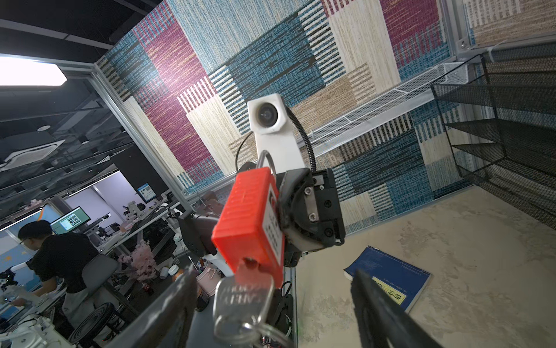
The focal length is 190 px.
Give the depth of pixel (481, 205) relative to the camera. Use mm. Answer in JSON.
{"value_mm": 582}
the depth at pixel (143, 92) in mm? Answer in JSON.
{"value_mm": 663}
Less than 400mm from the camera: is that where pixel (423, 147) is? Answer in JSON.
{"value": false}
